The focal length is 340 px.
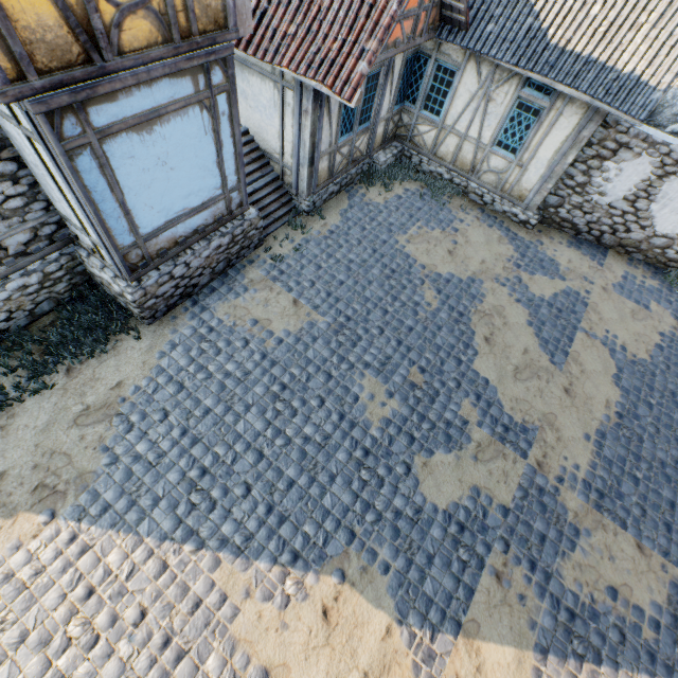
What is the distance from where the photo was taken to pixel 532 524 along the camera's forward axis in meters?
5.98

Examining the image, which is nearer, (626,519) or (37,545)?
(37,545)

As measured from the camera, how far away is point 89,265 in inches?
254

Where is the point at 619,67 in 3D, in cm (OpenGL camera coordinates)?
(605, 587, -732)

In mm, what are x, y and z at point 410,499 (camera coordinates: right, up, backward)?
(1247, -2800, -5914)

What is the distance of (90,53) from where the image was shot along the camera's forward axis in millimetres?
3945

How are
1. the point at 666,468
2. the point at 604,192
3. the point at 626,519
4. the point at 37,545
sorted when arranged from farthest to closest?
the point at 604,192, the point at 666,468, the point at 626,519, the point at 37,545

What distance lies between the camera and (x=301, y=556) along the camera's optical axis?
525cm

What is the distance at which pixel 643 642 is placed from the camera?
531cm

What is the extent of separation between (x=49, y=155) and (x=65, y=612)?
6.00 metres

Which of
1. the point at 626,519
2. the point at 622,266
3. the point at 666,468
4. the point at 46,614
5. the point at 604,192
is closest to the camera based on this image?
the point at 46,614

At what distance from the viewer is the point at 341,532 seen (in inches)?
217

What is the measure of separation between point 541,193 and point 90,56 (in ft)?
34.8

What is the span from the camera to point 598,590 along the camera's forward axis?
559 cm

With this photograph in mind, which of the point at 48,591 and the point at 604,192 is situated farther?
the point at 604,192

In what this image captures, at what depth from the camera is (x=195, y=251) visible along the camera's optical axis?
6852 mm

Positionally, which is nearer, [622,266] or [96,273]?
[96,273]

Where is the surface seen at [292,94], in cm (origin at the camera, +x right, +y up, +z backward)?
(-98, 519, -720)

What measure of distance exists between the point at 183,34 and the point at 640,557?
1101 cm

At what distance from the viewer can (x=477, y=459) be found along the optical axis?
646cm

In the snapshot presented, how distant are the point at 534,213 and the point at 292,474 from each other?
1011cm

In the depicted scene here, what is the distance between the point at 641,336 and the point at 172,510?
11.3m

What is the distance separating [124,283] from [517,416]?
8120 millimetres
